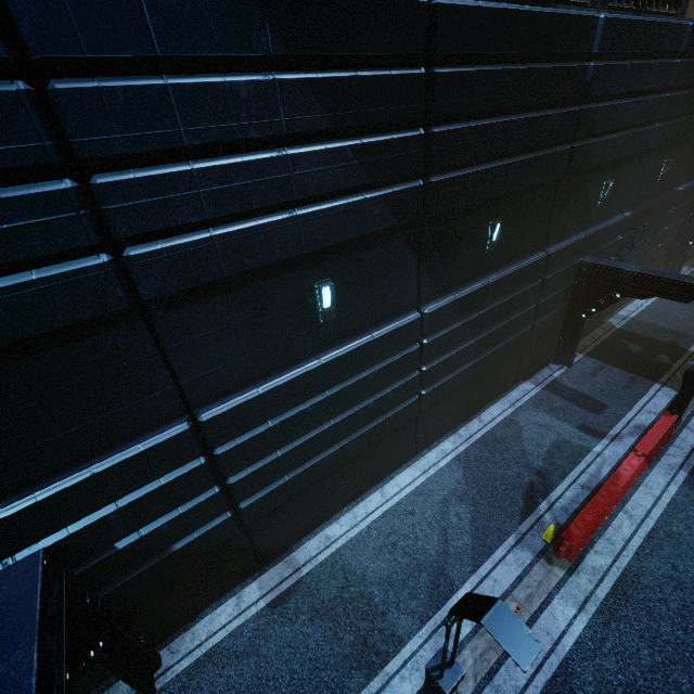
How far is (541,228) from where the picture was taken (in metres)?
11.3

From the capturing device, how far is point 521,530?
32.7 feet

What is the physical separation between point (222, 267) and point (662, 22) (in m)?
14.8

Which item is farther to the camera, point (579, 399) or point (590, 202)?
point (579, 399)

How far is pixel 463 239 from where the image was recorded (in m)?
9.20

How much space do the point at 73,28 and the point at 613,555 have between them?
14.5m

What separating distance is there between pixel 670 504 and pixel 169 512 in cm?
1351

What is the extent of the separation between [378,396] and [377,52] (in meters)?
7.23

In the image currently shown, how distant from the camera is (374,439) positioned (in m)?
10.1

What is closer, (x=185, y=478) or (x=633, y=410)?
(x=185, y=478)

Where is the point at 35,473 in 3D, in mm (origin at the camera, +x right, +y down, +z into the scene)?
(-4850, 1965, 5398)

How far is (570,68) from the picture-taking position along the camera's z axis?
8.68 m

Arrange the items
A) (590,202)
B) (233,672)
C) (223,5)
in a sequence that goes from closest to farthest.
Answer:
(223,5) → (233,672) → (590,202)

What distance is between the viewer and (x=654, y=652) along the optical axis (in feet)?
24.8

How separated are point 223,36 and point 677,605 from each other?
14274 millimetres

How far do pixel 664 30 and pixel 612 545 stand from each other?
15180 millimetres

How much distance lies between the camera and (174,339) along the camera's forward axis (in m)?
5.83

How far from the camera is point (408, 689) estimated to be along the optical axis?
7.45 metres

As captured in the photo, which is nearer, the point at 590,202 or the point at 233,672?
the point at 233,672

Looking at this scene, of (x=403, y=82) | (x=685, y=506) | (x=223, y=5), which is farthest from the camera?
(x=685, y=506)

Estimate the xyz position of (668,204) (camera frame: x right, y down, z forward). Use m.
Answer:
(15.61, -6.92, 16.84)

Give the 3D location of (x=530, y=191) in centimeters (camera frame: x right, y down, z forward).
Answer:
(536, -454, 1012)

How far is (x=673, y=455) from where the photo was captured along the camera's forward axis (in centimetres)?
1149
